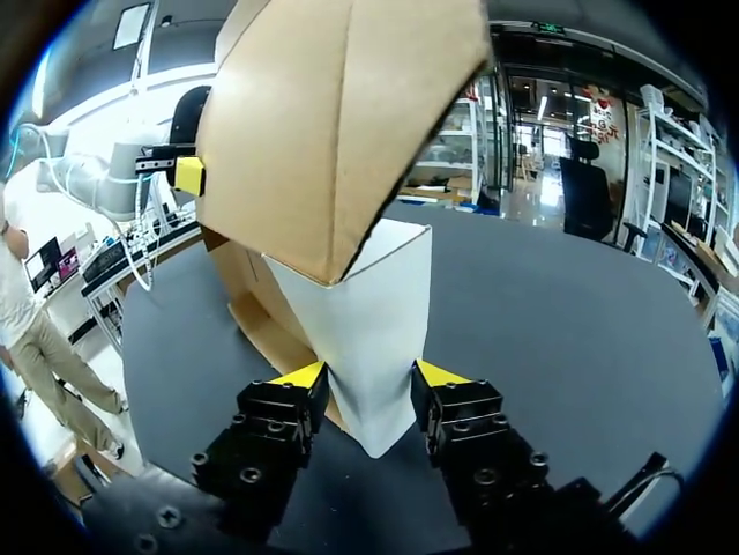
A string stretched from point (239, 340) to point (228, 209) would measure 0.18 m.
Checking point (228, 209) against point (241, 374), the one with less depth is point (228, 209).
Looking through the camera, point (521, 267) is about 0.30 m away.
The segment joining point (334, 426) and point (283, 276) has a length of 0.12 m.
